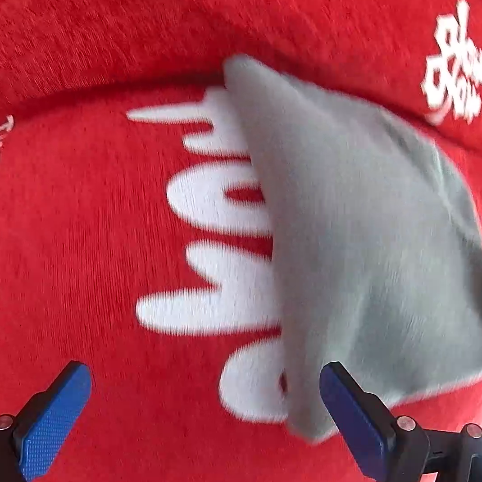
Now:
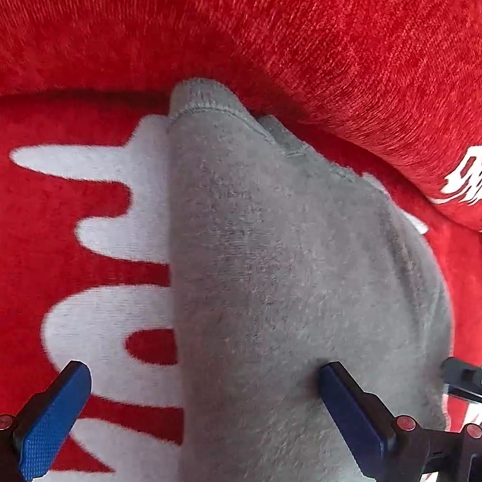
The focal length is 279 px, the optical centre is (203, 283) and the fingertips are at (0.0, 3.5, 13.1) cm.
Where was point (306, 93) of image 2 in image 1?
[297, 51]
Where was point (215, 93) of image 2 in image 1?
[250, 64]
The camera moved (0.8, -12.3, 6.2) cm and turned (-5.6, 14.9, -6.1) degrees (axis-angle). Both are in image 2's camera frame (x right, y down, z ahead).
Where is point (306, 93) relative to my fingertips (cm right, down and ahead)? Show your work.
In image 1: (297, 51)
Lens distortion: too large to triangulate
Depth: about 11.6 cm
Right of the camera: about 5.5 cm
Down from the camera: about -10.2 cm
From the fingertips = (right, down, depth) - fingertips = (5.5, -10.2, 11.6) - (0.0, 3.5, 13.1) = (5.5, -13.7, -1.5) cm
Between the fingers? no
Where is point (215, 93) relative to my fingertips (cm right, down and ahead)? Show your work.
In image 1: (250, 64)
Lens distortion: too large to triangulate
Depth: about 12.0 cm
Right of the camera: about 0.6 cm
Down from the camera: about -9.9 cm
From the fingertips = (right, down, depth) - fingertips = (0.6, -9.9, 12.0) - (0.0, 3.5, 13.1) = (0.6, -13.4, -1.1) cm
Between the fingers? no
